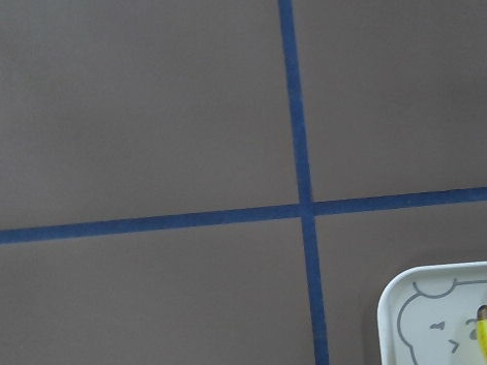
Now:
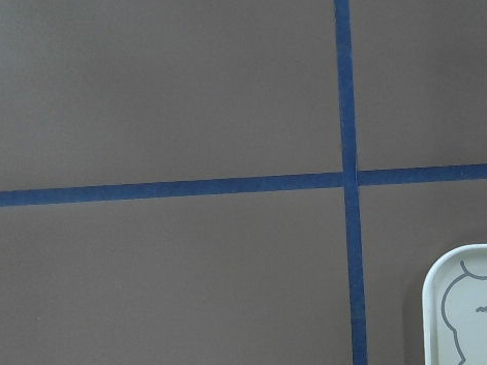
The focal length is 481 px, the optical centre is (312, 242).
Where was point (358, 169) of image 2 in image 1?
[313, 200]
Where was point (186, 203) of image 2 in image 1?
[156, 238]
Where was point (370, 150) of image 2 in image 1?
[324, 182]
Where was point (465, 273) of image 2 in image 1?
[418, 293]
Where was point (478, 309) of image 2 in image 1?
[432, 326]
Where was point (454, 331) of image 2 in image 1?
[410, 347]
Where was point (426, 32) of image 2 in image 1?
[370, 73]
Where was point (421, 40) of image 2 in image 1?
[366, 81]
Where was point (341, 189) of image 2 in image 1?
[299, 219]
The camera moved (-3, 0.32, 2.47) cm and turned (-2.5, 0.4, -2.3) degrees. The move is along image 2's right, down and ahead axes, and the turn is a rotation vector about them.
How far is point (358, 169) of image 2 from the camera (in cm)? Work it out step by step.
Match in image 1: (313, 200)
Lens distortion: small
With the camera's turn undone = (313, 200) rotated by (2.5, -0.4, 2.3) degrees = (312, 179)
Parallax in x = 312 - 358 = -46 px
Pixels from centre = 312 - 312 = 0 px
Depth = (focal length * move right - pixels from centre * move ahead) / parallax = (481 * (-3) - 0 * 2.47) / (-46) = (-1443 - 0) / (-46) = -1443 / (-46) = 31.4 cm
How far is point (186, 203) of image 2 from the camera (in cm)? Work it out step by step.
Match in image 1: (156, 238)
Lens distortion: small
With the camera's turn undone = (156, 238) rotated by (2.5, -0.4, 2.3) degrees = (153, 211)
Parallax in x = 153 - 186 = -33 px
Pixels from centre = 153 - 312 = -159 px
Depth = (focal length * move right - pixels from centre * move ahead) / parallax = (481 * (-3) - (-159) * 2.47) / (-33) = (-1443 - (-392.73)) / (-33) = -1050.27 / (-33) = 31.8 cm
